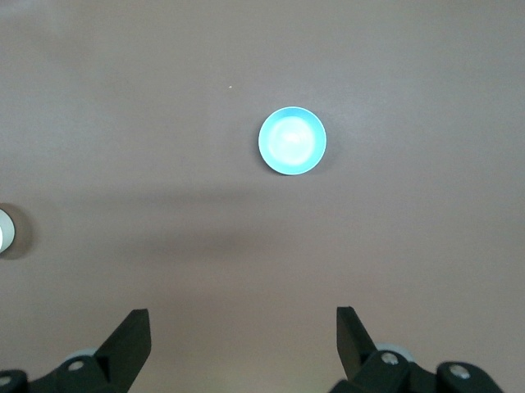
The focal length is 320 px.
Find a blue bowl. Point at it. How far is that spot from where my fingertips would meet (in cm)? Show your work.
Where the fingertips would meet: pixel (243, 313), depth ≈ 16.4 cm
Blue bowl: pixel (292, 135), depth ≈ 59.3 cm
Forward = object depth − fingertip depth = 59.3 − 16.4 = 42.9 cm
Right of the fingertips ≈ 6.3 cm
Down from the fingertips ≈ -17.6 cm
Straight-line distance = √(forward² + right² + down²) = √(42.9² + 6.3² + (-17.6)²) = 46.8 cm
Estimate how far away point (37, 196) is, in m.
0.638
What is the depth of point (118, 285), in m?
0.661
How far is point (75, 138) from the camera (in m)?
0.617
